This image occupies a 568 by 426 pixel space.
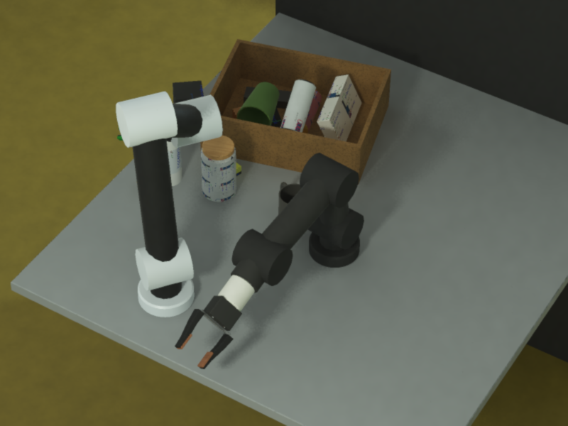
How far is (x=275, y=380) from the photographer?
3.686 meters

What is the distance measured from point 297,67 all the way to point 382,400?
3.371 ft

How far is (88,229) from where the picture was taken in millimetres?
4002

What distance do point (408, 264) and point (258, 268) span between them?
45.6 centimetres

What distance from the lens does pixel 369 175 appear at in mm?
4142

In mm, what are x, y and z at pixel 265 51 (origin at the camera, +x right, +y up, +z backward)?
(-46, 406, -4304)

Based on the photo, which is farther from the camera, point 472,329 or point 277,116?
point 277,116

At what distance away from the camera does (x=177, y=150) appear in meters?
4.042

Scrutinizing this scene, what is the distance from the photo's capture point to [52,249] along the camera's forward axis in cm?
395.5

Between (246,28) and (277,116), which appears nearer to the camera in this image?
(277,116)

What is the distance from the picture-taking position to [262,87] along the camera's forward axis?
165.35 inches

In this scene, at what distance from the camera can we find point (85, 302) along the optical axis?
3.840 metres

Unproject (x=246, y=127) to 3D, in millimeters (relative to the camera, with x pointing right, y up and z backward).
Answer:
(-91, 205, -4098)

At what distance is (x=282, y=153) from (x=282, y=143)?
0.035 m

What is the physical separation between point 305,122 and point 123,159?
1.328 m

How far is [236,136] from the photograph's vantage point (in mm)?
4128

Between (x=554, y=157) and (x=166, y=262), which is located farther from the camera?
(x=554, y=157)
